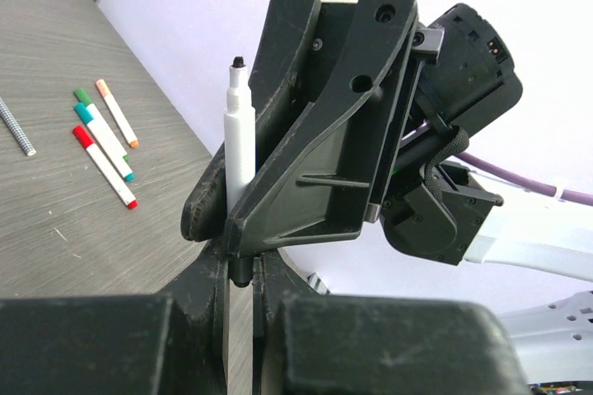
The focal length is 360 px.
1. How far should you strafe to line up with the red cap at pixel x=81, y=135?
196mm left
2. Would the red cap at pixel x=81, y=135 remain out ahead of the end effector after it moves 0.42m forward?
No
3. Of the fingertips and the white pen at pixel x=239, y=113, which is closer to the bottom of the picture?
The fingertips
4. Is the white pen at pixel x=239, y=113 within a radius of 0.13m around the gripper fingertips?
Yes
